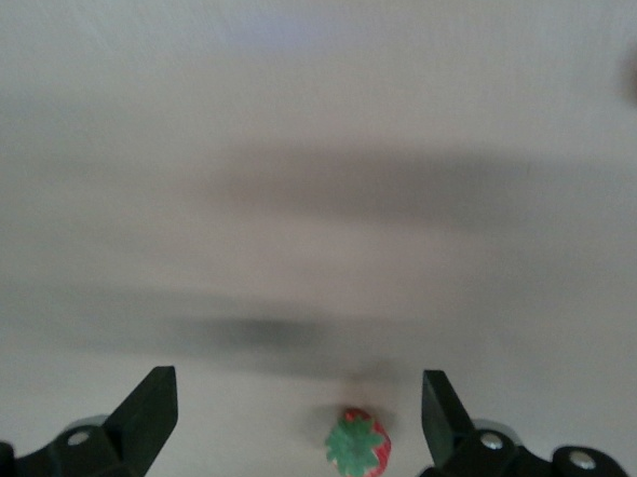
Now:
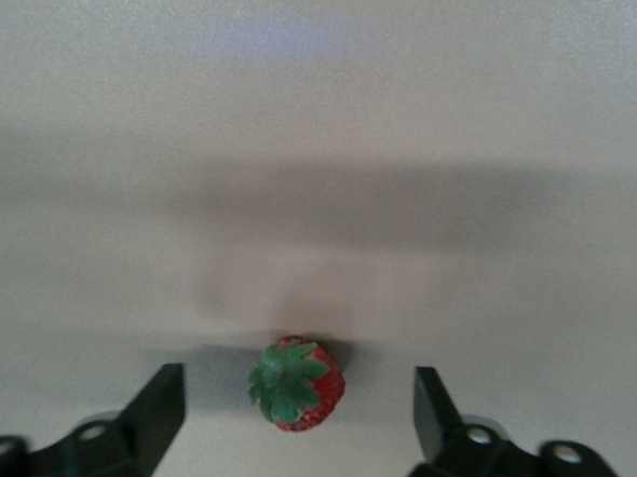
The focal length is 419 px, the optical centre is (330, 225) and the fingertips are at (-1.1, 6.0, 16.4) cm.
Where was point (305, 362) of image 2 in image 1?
[370, 436]
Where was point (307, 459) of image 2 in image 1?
out of view
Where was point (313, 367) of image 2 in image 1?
[375, 440]
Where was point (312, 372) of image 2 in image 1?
[375, 444]
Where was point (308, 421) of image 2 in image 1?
out of view
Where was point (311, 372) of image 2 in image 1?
[374, 444]
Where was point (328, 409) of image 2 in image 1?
[383, 467]
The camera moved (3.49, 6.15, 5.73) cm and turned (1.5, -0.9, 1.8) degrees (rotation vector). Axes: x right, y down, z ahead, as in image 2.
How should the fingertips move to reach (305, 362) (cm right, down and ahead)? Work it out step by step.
Match in image 1: (370, 436)
Lens distortion: small
Without the rotation = (370, 436) rotated by (-1.5, 0.9, -1.8) degrees = (384, 449)
Parallax in y = 449 - 362 = 87 px
Pixels from centre = 449 - 225 = 224 px
Depth = (focal length · move down - pixels from centre · move ahead) / parallax = (419 · 6.15 - 224 · 5.73) / 87 = (2576.85 - 1283.52) / 87 = 1293.33 / 87 = 14.9 cm
Right of the camera = (x - centre x) · depth / focal length = (305 - 330) · 14.9 / 419 = -0.9 cm
Down from the camera = (y - centre y) · depth / focal length = (362 - 225) · 14.9 / 419 = 4.9 cm
From the fingertips = (right, down, depth) - fingertips = (-0.9, 4.9, 14.9) - (-1.1, 6.0, 16.4) = (0.2, -1.1, -1.5) cm
Is that point where the fingertips would close? maybe
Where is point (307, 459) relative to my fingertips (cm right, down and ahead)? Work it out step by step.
Match in image 1: out of view, so can't triangulate
Depth by eye ≈ 18.2 cm
Right of the camera = (x - centre x) · depth / focal length = (307 - 330) · 18.2 / 419 = -1.0 cm
Down from the camera = (y - centre y) · depth / focal length = (459 - 225) · 18.2 / 419 = 10.2 cm
From the fingertips = (right, down, depth) - fingertips = (-1.0, 10.2, 18.2) - (-1.1, 6.0, 16.4) = (0.1, 4.2, 1.8) cm
Is that point where the fingertips would close? no
